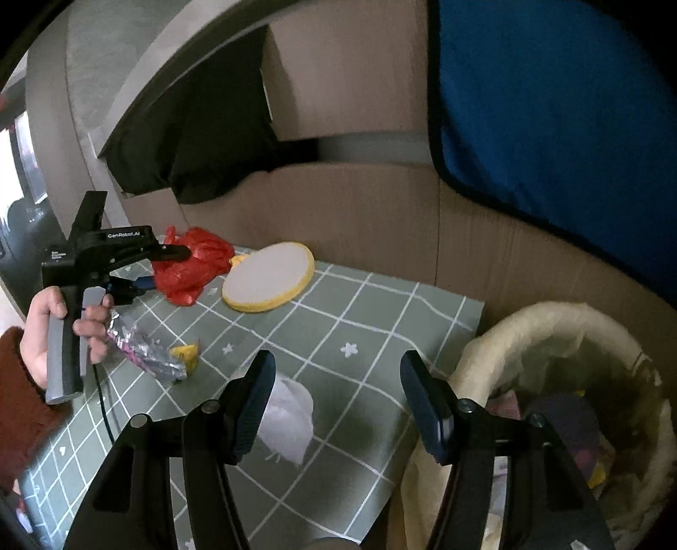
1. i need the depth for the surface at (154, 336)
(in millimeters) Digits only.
241
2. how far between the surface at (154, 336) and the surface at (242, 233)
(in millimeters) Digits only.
188
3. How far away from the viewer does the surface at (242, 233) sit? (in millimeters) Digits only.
351
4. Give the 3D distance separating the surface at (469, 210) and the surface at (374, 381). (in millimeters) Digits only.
148
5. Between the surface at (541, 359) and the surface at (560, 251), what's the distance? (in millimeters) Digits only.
92
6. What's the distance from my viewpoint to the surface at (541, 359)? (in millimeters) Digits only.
166
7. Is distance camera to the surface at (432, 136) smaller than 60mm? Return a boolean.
False
